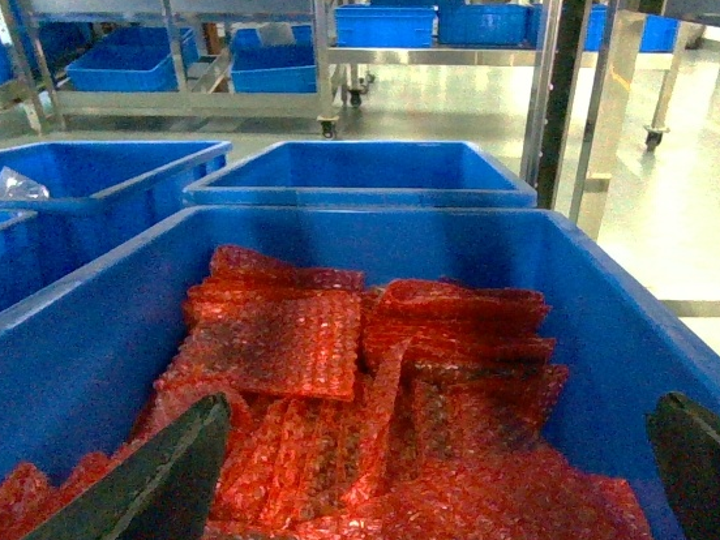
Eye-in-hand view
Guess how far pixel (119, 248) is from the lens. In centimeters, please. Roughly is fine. about 38cm
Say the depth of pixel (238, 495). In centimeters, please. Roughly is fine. about 25cm
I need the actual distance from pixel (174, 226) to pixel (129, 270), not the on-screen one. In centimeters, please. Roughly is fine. about 8cm
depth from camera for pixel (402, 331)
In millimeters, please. about 401mm
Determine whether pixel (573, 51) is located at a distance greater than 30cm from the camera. yep
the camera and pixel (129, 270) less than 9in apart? nope
